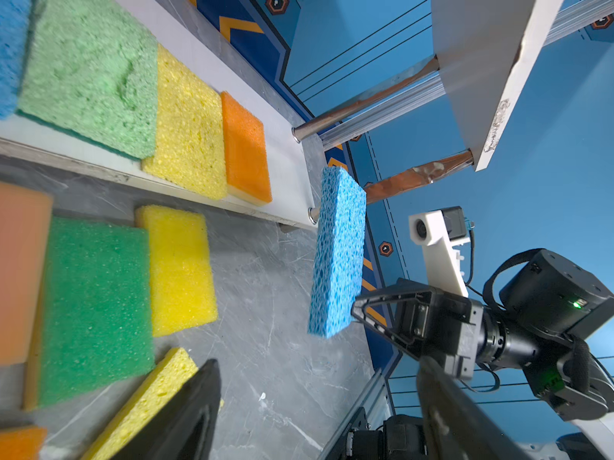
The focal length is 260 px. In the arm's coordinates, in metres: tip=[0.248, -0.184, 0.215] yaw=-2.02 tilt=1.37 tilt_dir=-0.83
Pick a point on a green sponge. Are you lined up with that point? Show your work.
Green sponge: pixel (90, 82)
Going straight down, the gripper lands at: (42, 411)
Gap right in the picture ~ -0.096 m (measured parallel to the ground, though from here the point appears right of the landing spot)
Gap up in the picture ~ 0.157 m
Picture right, in the arm's axes = (cos(yaw), sin(yaw)) = (cos(-2.02), sin(-2.02)) = (-0.434, -0.901)
Picture up, in the arm's axes = (-sin(yaw), cos(yaw)) = (0.901, -0.434)
Move = gap right * picture right + gap up * picture up = -0.096 * (-0.434, -0.901) + 0.157 * (0.901, -0.434) = (0.183, 0.018) m
New position = tip + move = (0.248, -0.184) + (0.183, 0.018) = (0.431, -0.166) m
Length of the move = sqrt(0.183**2 + 0.018**2) = 0.184 m
Lined up (within 0.02 m)? 0.184 >= 0.02, so no
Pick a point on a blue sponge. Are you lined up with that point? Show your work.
Blue sponge: pixel (341, 235)
Going straight down, the gripper lands at: (42, 411)
Gap right in the picture ~ 0.063 m
Gap up in the picture ~ 0.105 m
Picture right, in the arm's axes = (cos(yaw), sin(yaw)) = (cos(-2.02), sin(-2.02)) = (-0.434, -0.901)
Picture up, in the arm's axes = (-sin(yaw), cos(yaw)) = (0.901, -0.434)
Move = gap right * picture right + gap up * picture up = 0.063 * (-0.434, -0.901) + 0.105 * (0.901, -0.434) = (0.067, -0.102) m
New position = tip + move = (0.248, -0.184) + (0.067, -0.102) = (0.315, -0.286) m
Length of the move = sqrt(0.067**2 + (-0.102)**2) = 0.122 m
Lined up (within 0.02 m)? 0.122 >= 0.02, so no
